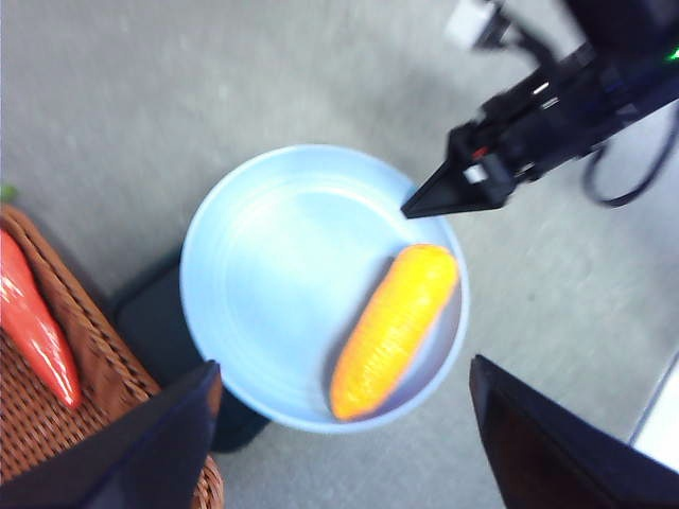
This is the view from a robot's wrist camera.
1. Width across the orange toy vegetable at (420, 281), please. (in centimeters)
about 4.9 centimetres
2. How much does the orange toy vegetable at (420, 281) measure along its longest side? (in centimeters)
about 15.3 centimetres
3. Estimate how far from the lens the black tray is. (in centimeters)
about 40.0 centimetres
